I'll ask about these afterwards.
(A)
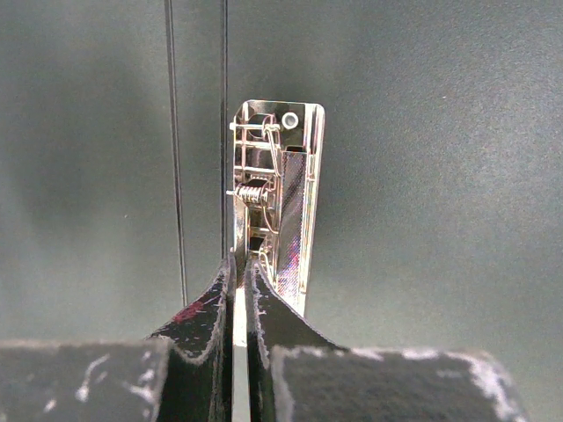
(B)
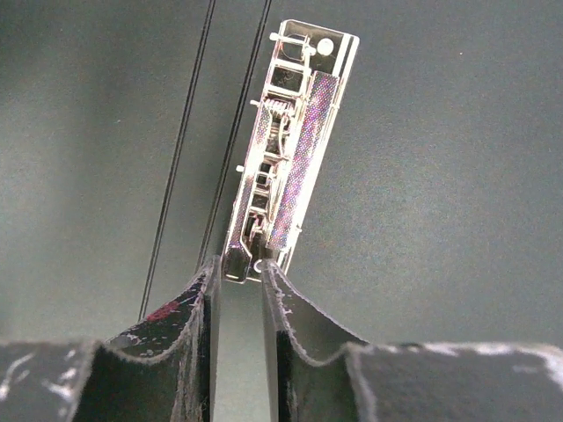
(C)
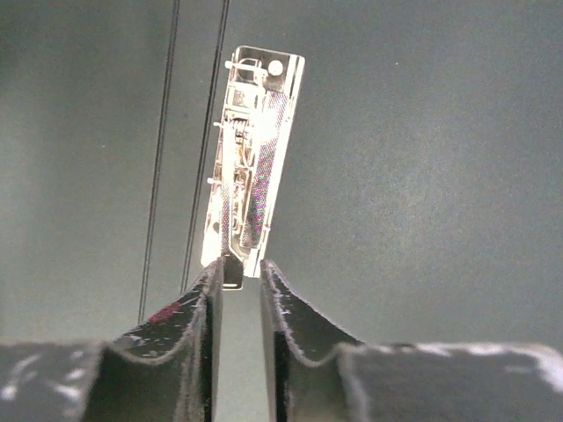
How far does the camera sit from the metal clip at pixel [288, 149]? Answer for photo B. About 0.147 m
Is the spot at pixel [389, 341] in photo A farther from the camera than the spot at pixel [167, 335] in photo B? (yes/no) Yes
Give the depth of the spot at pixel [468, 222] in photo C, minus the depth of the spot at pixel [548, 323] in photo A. 0.028 m
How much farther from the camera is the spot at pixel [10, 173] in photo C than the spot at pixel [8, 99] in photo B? 0.025 m
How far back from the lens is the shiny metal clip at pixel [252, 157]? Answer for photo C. About 0.163 m
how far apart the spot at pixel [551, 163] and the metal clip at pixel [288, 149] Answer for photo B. About 0.102 m
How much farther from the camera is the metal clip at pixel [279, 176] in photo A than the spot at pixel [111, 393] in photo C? 0.105 m
